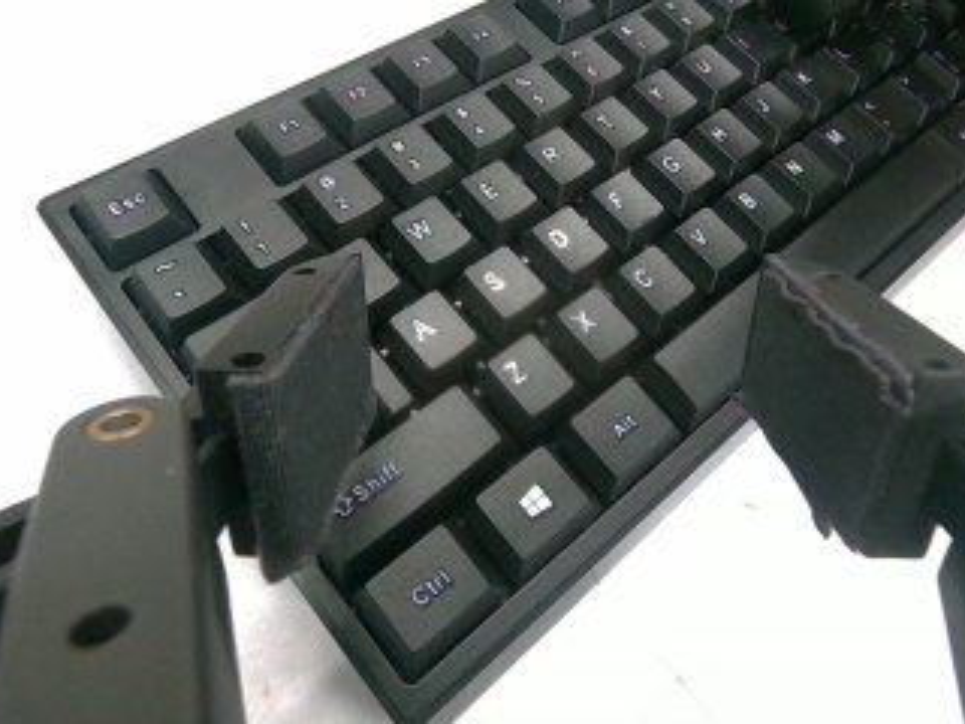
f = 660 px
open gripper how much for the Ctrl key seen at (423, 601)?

about 2.0 centimetres

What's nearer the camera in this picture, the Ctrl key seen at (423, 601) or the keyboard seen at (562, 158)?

the Ctrl key

